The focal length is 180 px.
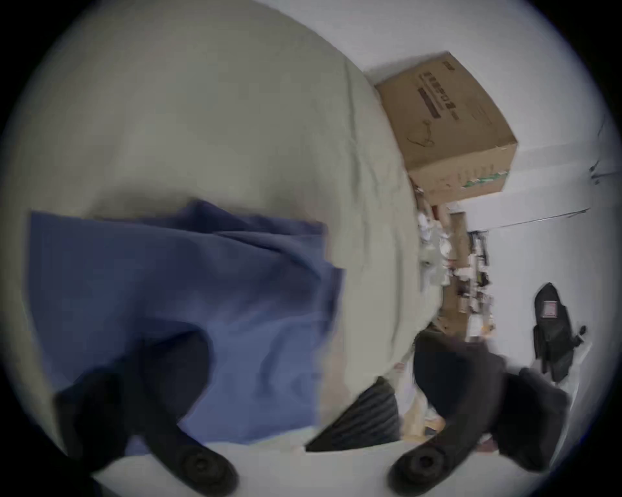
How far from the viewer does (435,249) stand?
1.989ft

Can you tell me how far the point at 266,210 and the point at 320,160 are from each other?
4.57 inches

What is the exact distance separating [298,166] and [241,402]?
9.11 inches

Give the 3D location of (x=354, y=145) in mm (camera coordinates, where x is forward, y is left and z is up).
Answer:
(302, -80, 194)

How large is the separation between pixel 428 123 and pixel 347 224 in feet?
2.27

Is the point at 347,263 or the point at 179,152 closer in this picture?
the point at 179,152

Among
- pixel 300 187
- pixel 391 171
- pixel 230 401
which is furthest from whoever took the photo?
pixel 391 171

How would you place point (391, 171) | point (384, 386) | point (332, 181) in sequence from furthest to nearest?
point (391, 171)
point (384, 386)
point (332, 181)

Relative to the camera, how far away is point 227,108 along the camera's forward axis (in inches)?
5.34

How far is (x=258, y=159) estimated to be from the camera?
0.16m

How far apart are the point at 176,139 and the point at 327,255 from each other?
0.19 m

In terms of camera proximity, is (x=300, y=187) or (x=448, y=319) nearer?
(x=300, y=187)

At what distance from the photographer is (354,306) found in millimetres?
246

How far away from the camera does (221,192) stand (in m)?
0.13

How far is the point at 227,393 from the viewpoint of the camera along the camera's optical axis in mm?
95

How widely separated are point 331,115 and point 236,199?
0.24 meters

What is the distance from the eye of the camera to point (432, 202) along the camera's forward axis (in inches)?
35.46

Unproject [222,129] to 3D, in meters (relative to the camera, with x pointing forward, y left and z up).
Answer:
(0.132, 0.081, 0.109)

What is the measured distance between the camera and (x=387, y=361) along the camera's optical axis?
32.6 centimetres

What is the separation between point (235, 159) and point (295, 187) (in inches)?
2.77

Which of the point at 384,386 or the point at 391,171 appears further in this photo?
the point at 391,171

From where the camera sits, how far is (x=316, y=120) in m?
0.23

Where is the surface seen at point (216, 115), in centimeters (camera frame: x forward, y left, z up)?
(12.8, 8.9, 12.5)
